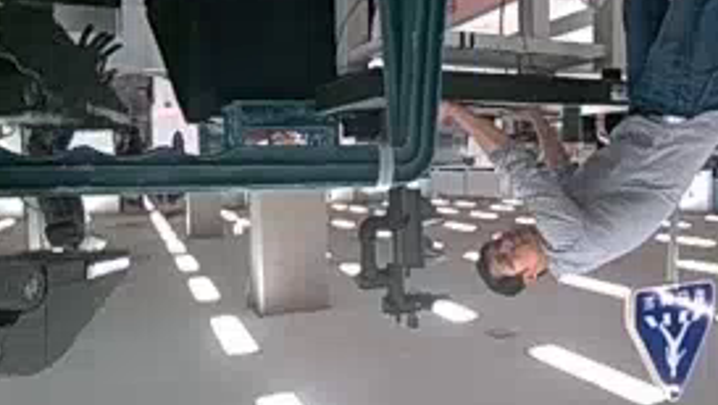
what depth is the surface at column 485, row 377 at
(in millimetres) around 4251 mm
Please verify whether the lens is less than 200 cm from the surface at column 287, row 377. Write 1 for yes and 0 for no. 0
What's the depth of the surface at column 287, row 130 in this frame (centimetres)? around 229.8 cm
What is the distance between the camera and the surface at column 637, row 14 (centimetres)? around 190.0 cm
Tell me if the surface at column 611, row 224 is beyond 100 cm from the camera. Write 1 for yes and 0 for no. 1
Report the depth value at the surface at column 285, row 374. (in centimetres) around 447.6 cm
